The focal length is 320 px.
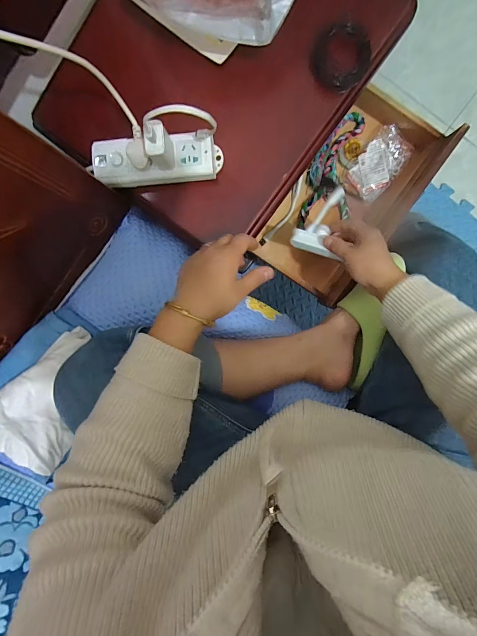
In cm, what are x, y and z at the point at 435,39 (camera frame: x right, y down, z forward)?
(51.9, -73.4, 83.2)

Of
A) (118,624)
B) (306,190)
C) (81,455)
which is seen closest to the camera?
(118,624)

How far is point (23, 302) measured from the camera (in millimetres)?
504

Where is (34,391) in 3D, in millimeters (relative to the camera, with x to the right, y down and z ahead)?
(-282, 102, 436)

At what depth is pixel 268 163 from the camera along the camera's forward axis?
504 mm

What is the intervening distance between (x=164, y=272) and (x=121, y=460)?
270 mm

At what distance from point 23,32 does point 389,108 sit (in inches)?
21.99

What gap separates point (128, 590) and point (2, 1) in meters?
0.526

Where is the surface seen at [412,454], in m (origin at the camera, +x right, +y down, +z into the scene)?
(0.126, 0.099, 0.229)

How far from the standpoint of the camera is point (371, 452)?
0.244 meters

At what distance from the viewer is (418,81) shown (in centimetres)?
85.9

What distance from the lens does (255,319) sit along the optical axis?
1.693 ft

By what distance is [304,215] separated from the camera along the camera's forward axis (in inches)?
24.83

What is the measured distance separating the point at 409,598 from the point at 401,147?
2.252 ft

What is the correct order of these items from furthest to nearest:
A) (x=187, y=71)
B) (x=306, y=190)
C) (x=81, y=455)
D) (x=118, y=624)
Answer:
(x=306, y=190), (x=187, y=71), (x=81, y=455), (x=118, y=624)

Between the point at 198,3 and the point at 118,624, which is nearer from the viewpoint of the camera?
the point at 118,624

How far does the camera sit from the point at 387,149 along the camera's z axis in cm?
60.2

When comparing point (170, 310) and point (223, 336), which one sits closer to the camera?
point (170, 310)

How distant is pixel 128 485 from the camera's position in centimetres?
29.1

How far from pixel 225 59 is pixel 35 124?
304 mm

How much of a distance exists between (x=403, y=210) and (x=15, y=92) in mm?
608

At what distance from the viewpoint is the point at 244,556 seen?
0.539 ft

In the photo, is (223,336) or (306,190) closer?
(223,336)
